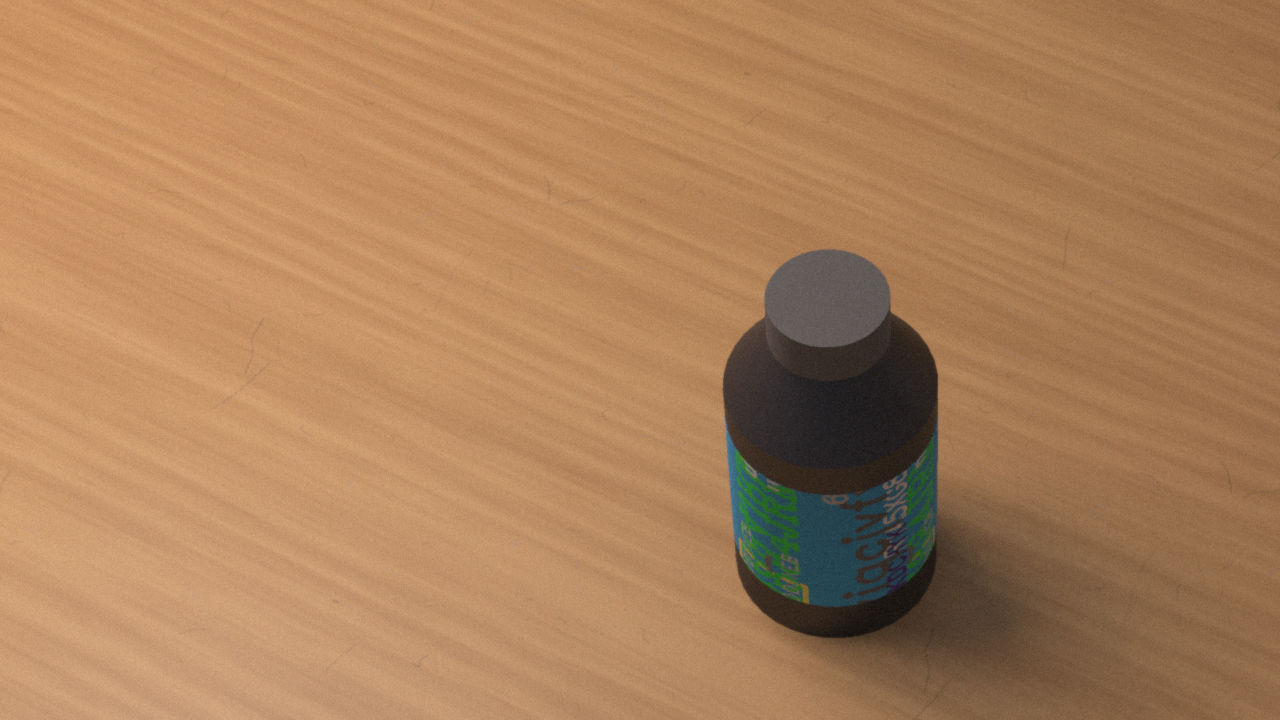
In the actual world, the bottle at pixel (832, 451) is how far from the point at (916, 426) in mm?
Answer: 22 mm
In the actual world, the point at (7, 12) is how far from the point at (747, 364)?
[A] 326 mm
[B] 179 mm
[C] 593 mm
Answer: A
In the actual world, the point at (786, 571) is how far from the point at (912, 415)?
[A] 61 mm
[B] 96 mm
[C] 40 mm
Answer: A
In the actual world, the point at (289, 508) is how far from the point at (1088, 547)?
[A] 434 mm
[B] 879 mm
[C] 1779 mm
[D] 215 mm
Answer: D
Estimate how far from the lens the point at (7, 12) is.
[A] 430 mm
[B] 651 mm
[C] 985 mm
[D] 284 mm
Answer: C
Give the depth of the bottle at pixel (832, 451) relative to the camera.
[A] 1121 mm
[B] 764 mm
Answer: B
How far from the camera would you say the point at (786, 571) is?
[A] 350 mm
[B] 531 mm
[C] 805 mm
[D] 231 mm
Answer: C
